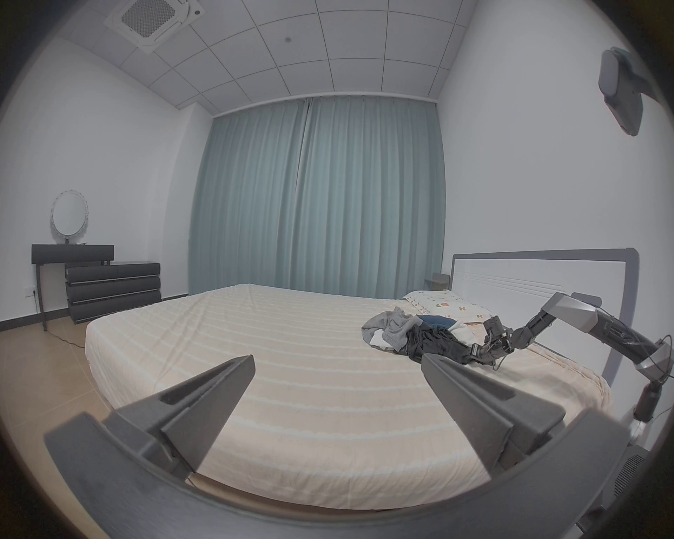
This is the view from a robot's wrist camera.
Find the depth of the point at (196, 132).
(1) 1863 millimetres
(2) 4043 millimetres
(1)
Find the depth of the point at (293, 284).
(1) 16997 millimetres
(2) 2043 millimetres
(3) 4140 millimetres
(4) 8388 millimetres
(2)
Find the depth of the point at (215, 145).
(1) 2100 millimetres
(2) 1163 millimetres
(1)
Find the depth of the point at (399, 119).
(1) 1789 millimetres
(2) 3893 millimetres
(1)
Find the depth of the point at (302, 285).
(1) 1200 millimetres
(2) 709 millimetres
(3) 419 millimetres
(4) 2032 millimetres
(4)
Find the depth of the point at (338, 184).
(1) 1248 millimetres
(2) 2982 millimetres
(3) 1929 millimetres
(3)
